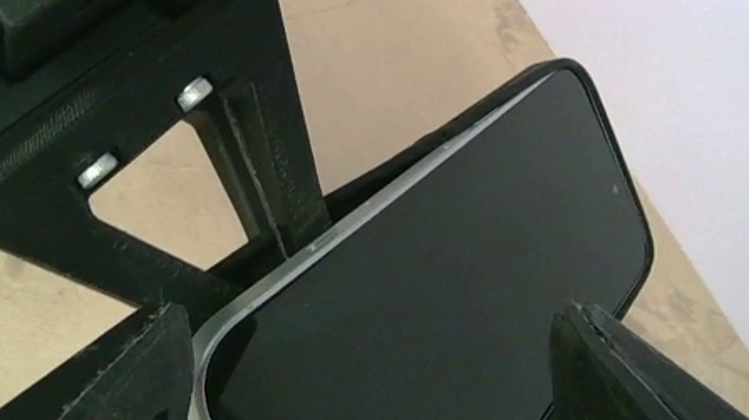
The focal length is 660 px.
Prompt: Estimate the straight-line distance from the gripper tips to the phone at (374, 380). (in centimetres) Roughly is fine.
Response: 3 cm

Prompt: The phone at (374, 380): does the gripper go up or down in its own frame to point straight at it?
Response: down

